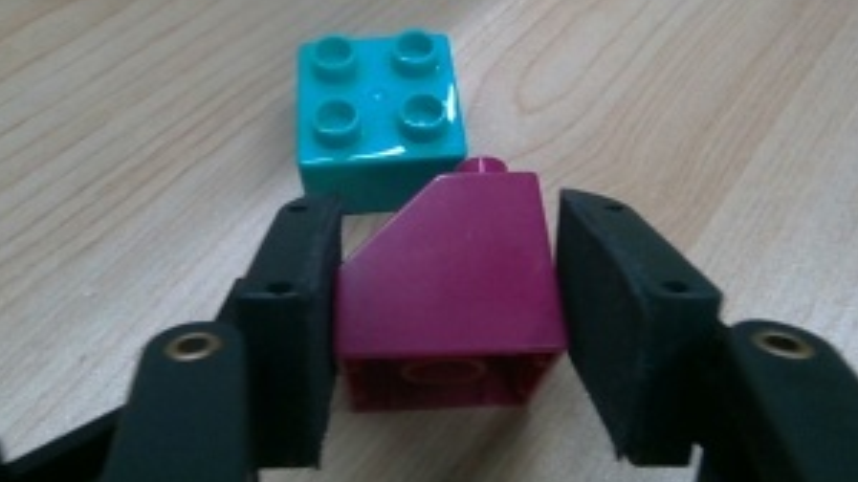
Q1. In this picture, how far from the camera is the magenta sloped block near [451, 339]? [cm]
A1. 7.4

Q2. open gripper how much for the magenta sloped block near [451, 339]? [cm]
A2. 2.7

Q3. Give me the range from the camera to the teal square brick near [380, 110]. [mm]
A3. 119

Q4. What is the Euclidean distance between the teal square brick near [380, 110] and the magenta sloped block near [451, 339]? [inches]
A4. 2.2

